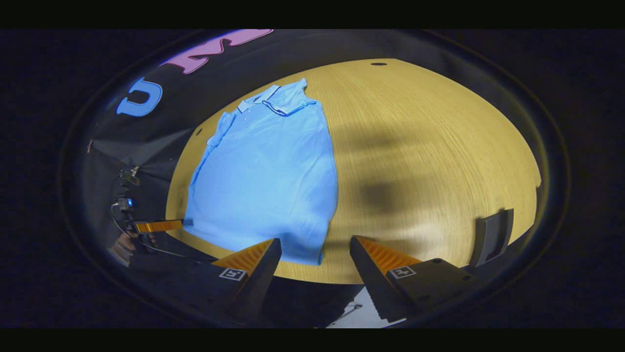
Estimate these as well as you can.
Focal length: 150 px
> Relative to the camera, is point [335, 94] nearer than point [289, 266]?
No.
> Please report the distance between the lens and point [436, 200]. Give it in mm. Reply in plain English.
Measured from the camera, point [436, 200] is 137 mm away.
> Checking: how far is point [248, 154] from my camera right now in mm? Reply in plain English.
In this image, the depth of point [248, 154] is roughly 287 mm.
> I'd like to know the distance between point [289, 266] and point [248, 154]. Give it in mm. Reply in plain English.
Between point [289, 266] and point [248, 154], the distance is 256 mm.
> Need the farther of point [212, 110] and point [428, 164] from the camera. Reply in plain English.
Between point [212, 110] and point [428, 164], the greater distance from the camera belongs to point [212, 110].
> What's the camera depth reading for point [423, 228] in mm? Reply in plain English.
The estimated depth of point [423, 228] from the camera is 135 mm.
> Next, the distance between point [335, 94] and point [423, 228]. Give it in mm. Reply in plain English.
A straight line from point [335, 94] to point [423, 228] would be 332 mm long.
> Could you work out the distance between point [212, 110] and point [428, 164] in mm? Reply in plain English.
As the crow flies, point [212, 110] to point [428, 164] is 927 mm.
